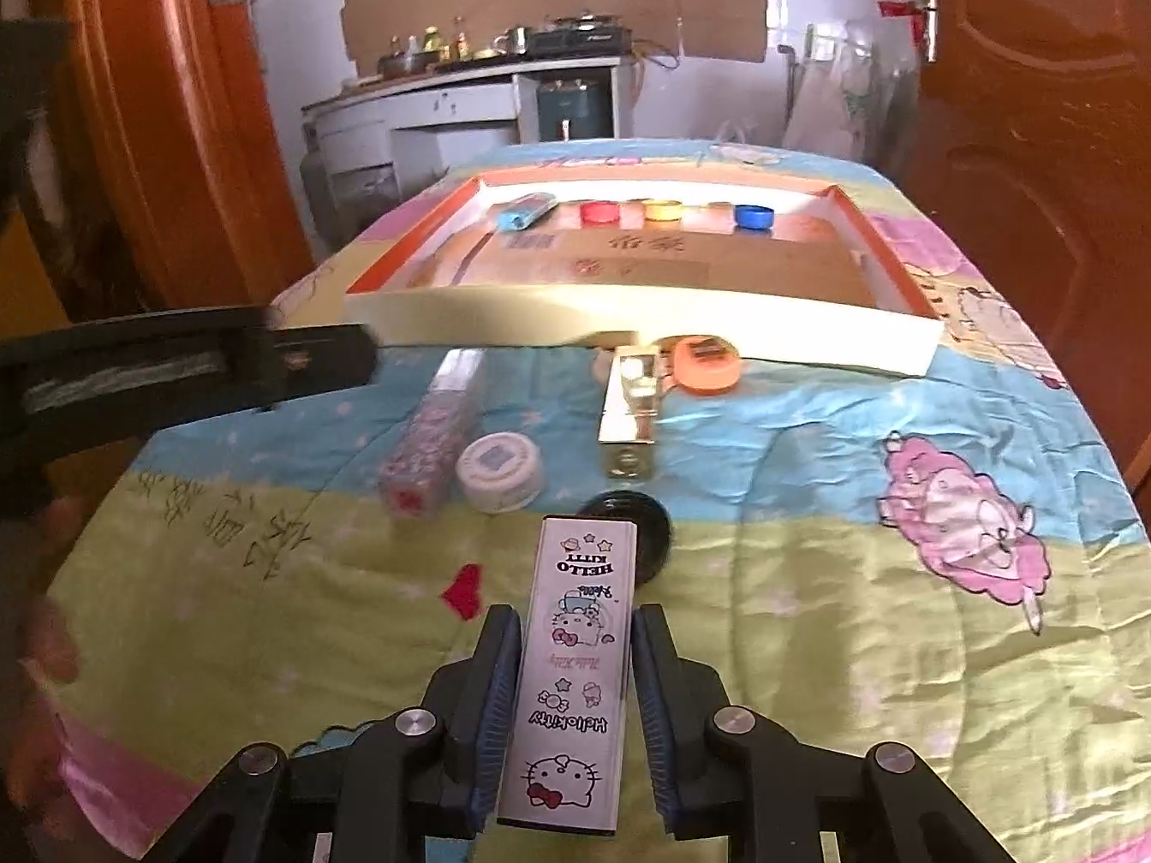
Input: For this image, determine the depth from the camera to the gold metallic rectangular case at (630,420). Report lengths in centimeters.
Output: Maybe 18.5 cm.
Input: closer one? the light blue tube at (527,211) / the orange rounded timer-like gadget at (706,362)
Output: The orange rounded timer-like gadget.
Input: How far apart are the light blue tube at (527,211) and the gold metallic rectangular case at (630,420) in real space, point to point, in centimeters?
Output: Somewhere around 24.7 cm.
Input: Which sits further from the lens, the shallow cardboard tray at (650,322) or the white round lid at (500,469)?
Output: The shallow cardboard tray is deeper.
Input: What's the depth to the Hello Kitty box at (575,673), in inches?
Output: Approximately 4.3 in.
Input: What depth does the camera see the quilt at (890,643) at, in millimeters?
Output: Close to 134 mm.
